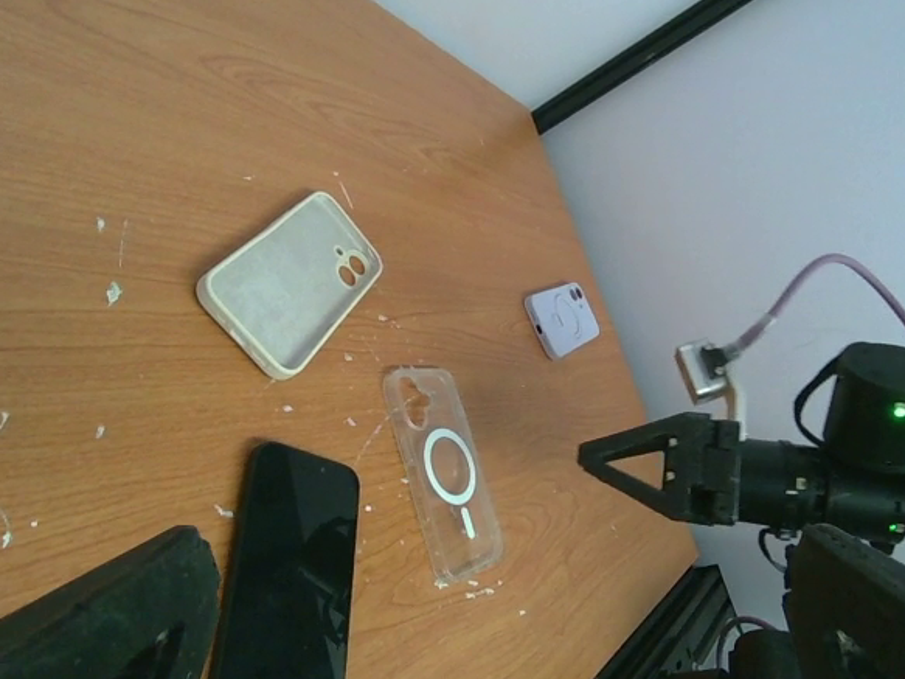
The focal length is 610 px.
> The phone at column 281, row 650 left or right of gripper?
Options: left | right
left
> How should the gripper move laterally to line up with the white case at column 281, row 295: to the right or to the left?
Options: left | right
left
> To head to the phone, should the white case at column 281, row 295 move down or up in the image?
Options: down | up
down
> Would the gripper fingertips overshoot the phone given a forward move of 0.06 m?
Options: No | Yes
No
